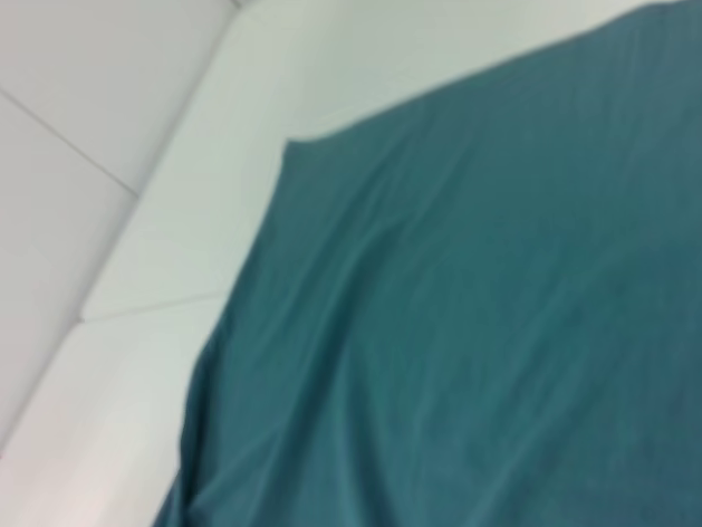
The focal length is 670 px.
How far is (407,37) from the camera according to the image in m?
0.686

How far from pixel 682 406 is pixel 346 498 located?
18.8 centimetres

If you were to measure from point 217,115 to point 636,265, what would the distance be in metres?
0.695

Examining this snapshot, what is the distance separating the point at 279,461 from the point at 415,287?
0.476ft

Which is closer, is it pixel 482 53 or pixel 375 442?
pixel 375 442

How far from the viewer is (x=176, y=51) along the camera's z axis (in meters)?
1.060

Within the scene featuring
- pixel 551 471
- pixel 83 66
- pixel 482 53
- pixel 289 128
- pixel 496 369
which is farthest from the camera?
pixel 83 66

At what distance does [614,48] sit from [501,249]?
169mm

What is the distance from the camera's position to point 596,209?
15.58 inches

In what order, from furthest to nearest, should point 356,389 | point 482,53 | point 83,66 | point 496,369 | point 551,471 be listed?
point 83,66 → point 482,53 → point 356,389 → point 496,369 → point 551,471

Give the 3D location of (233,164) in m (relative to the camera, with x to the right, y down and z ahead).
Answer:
(-0.138, -0.116, 0.798)

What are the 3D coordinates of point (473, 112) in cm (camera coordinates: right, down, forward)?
(9.7, -12.0, 53.6)

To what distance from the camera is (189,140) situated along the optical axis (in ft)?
3.123

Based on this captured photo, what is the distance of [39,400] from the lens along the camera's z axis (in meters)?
0.790

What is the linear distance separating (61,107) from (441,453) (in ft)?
2.534

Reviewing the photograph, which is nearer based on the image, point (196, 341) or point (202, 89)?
point (196, 341)

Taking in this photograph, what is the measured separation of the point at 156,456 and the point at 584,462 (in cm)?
36.9

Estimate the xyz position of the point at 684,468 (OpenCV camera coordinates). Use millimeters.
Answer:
(139, 85, 282)

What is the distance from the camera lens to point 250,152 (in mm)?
787

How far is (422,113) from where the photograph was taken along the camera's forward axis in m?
0.586

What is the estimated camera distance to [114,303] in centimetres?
80.1

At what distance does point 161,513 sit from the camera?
48.7cm
